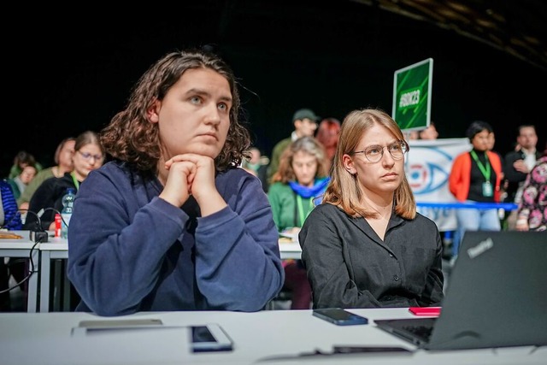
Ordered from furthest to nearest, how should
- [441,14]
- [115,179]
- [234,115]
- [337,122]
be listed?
[441,14] → [337,122] → [234,115] → [115,179]

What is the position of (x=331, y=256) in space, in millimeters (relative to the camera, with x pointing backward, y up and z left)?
(-1862, -246, -191)

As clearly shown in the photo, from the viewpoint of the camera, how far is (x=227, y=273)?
1363 millimetres

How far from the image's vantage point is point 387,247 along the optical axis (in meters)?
1.92

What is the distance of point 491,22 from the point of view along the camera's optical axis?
1126cm

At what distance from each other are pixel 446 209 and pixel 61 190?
4.56 metres

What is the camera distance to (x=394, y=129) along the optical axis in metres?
2.05

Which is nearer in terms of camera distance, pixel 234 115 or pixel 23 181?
pixel 234 115

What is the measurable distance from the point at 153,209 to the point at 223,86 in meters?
0.40

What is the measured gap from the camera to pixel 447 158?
682 cm

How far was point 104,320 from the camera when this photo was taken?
1.22 metres

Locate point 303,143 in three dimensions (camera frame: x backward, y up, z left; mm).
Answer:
(-4199, 293, -226)

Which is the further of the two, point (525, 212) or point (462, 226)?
point (462, 226)

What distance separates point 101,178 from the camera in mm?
1479

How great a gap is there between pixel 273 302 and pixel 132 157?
297cm

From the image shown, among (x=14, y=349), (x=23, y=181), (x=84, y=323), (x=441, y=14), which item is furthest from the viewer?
(x=441, y=14)

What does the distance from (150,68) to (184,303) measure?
0.67 m

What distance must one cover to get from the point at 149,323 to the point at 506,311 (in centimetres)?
70

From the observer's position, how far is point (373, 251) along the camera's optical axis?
75.3 inches

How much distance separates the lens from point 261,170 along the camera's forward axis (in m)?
5.75

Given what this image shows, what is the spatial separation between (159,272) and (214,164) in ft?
1.07

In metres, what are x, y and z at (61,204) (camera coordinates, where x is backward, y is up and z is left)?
(-3.90, -0.15, 1.46)
